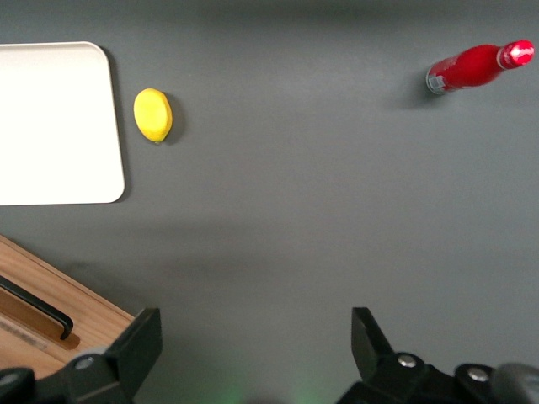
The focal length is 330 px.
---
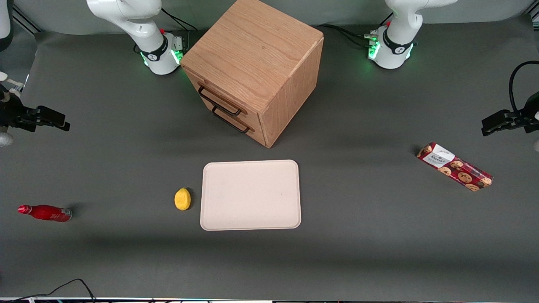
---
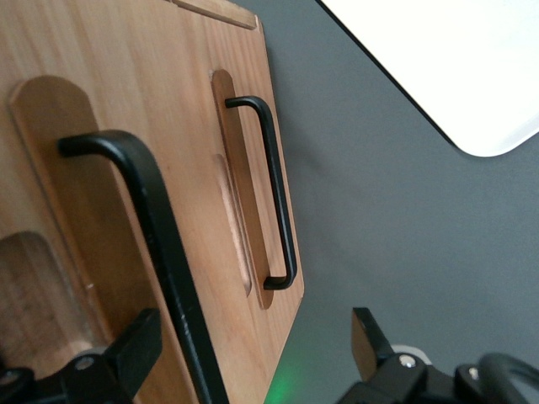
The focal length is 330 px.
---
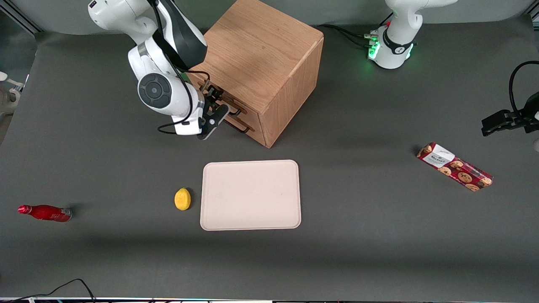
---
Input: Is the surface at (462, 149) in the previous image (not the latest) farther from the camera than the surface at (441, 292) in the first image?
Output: nope
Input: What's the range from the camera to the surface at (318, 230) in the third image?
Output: 0.407 m
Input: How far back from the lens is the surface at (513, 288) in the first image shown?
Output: 0.620 m
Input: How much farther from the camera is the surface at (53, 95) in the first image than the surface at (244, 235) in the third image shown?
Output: 0.283 m
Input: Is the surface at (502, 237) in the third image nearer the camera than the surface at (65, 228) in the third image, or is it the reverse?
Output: the surface at (65, 228) in the third image
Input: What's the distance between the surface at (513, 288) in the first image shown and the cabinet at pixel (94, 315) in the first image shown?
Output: 0.788 m
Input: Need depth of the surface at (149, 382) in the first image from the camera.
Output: 0.676 m
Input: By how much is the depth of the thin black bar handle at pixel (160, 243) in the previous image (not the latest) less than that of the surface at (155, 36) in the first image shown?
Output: 0.412 m
